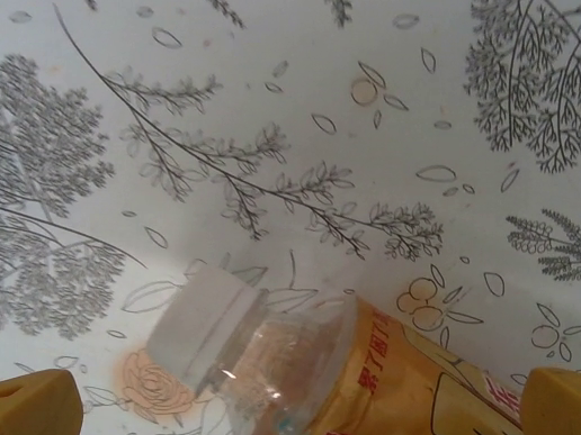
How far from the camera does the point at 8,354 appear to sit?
0.501 feet

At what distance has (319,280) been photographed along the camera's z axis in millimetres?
138

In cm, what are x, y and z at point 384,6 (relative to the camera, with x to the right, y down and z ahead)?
(2.6, -5.8, 12.2)

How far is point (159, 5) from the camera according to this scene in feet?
0.42

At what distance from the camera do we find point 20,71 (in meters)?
0.13

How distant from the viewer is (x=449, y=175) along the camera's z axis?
0.422 feet

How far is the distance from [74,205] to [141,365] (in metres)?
0.06

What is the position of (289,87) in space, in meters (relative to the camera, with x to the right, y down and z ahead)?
(0.000, -0.037, 0.128)

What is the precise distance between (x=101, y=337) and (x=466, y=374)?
0.376 feet

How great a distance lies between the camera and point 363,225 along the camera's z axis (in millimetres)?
134

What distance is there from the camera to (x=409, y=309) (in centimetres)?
13.8

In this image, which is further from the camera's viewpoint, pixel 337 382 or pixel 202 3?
pixel 202 3

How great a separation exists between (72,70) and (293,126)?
0.07 meters

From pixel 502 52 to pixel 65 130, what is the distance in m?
0.13

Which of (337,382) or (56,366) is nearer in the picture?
(337,382)

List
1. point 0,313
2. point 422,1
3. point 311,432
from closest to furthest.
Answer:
point 311,432 < point 422,1 < point 0,313

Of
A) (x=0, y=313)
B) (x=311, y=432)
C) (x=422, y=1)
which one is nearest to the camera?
(x=311, y=432)

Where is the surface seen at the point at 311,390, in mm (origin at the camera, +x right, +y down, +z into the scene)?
(5, 37, 94)

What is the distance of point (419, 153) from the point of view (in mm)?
128

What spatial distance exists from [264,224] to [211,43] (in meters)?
0.05

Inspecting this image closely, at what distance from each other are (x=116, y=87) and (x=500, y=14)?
11.0cm

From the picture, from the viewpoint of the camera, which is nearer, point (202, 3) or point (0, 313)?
point (202, 3)

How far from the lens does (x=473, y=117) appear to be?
12.5 cm
